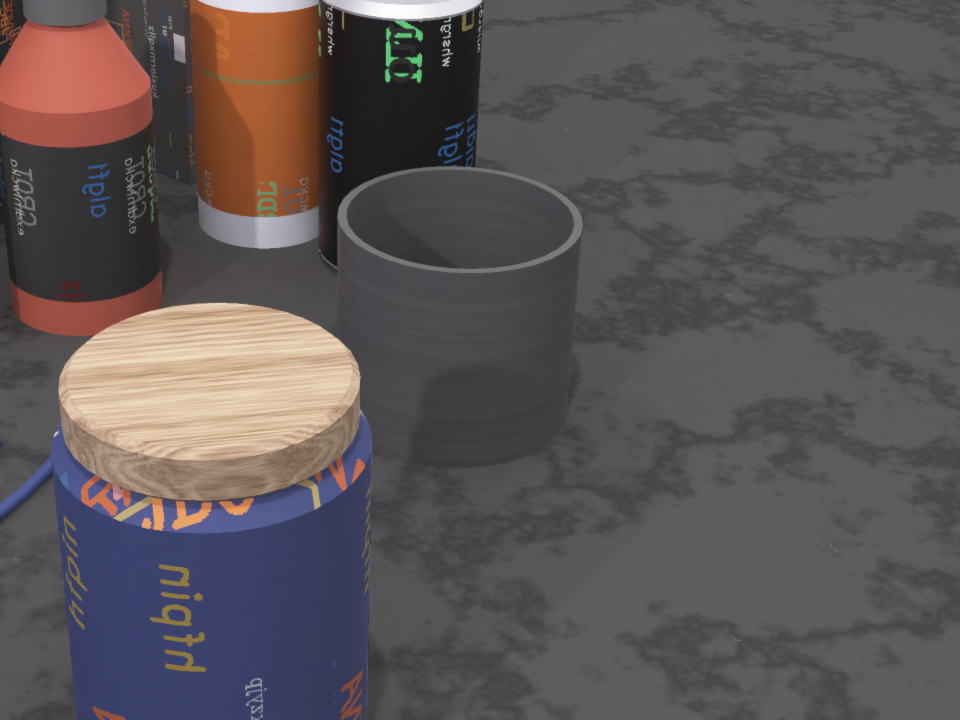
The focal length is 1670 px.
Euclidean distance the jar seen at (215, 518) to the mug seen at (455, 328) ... 0.189 metres
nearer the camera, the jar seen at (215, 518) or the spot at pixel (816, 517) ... the jar seen at (215, 518)
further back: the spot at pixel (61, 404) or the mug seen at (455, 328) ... the mug seen at (455, 328)
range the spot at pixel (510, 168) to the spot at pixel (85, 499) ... 0.454 metres
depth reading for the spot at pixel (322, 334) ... 0.425 metres
